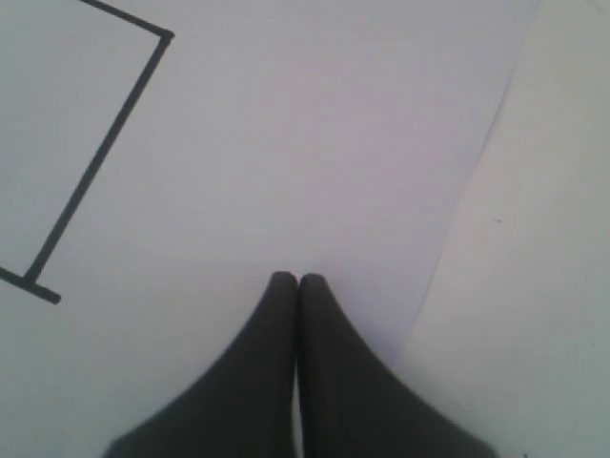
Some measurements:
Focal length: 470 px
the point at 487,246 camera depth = 5 in
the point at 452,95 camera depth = 6 in
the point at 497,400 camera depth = 5 in
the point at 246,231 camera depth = 5 in
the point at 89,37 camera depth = 6 in
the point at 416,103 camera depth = 6 in
